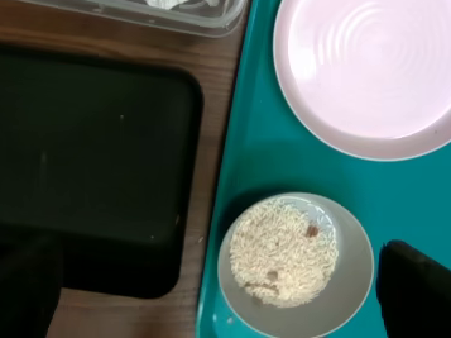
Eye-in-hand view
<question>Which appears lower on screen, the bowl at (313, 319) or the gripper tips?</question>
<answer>The bowl at (313, 319) is lower in the picture.</answer>
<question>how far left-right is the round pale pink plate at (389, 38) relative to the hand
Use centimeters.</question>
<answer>That's 13.9 centimeters right.</answer>
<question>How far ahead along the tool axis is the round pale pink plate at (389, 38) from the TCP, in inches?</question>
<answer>10.2 inches forward.</answer>
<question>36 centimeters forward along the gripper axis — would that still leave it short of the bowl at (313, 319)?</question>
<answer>no</answer>
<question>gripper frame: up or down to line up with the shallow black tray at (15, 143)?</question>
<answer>Move the gripper down.</answer>
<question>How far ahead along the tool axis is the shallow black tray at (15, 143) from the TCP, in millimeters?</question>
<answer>Looks like 231 millimeters.</answer>
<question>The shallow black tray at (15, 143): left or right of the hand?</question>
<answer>Left for the shallow black tray at (15, 143).</answer>
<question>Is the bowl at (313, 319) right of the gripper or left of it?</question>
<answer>It's right for the bowl at (313, 319).</answer>
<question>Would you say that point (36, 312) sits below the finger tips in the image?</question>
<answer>Yes.</answer>
